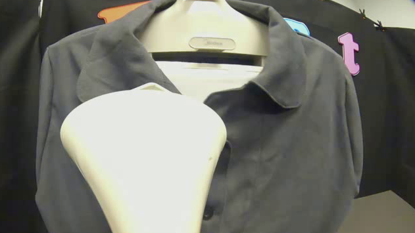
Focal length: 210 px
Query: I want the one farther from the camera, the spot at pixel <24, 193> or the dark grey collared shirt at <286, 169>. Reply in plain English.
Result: Comparing the dark grey collared shirt at <286, 169> and the spot at pixel <24, 193>, the more distant object is the spot at pixel <24, 193>.
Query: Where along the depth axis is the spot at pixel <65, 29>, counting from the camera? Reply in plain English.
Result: Looking through the camera, the spot at pixel <65, 29> is about 71.4cm away.
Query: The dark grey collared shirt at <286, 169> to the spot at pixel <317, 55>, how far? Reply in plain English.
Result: The dark grey collared shirt at <286, 169> and the spot at pixel <317, 55> are 17.9cm apart.
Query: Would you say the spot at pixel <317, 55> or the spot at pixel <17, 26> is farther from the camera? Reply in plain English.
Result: Comparing the spot at pixel <17, 26> and the spot at pixel <317, 55>, the more distant object is the spot at pixel <17, 26>.
